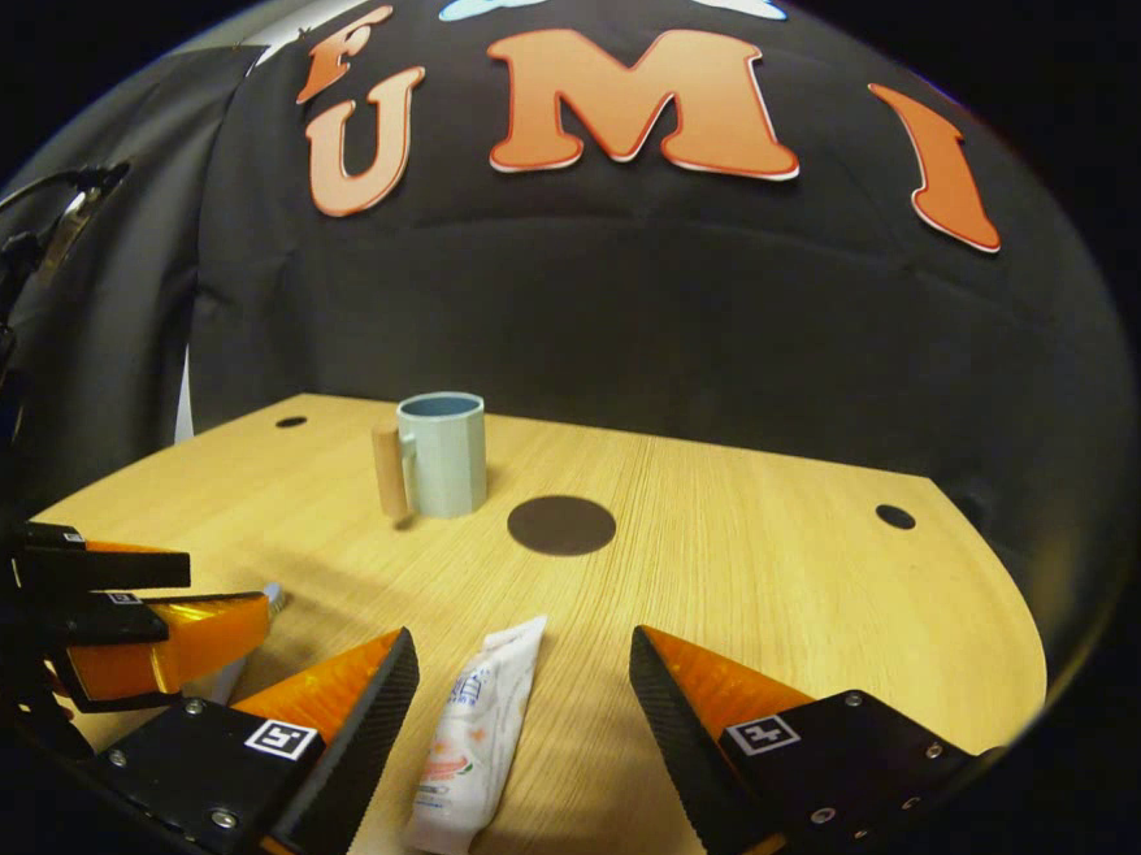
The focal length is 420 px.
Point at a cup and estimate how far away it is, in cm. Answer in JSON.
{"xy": [442, 454], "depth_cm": 33.8}
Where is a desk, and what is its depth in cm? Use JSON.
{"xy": [786, 590], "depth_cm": 26.0}
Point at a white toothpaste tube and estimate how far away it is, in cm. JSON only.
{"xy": [477, 733], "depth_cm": 15.8}
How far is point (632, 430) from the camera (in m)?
0.553
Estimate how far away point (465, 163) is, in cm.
39.9
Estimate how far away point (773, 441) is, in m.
0.472
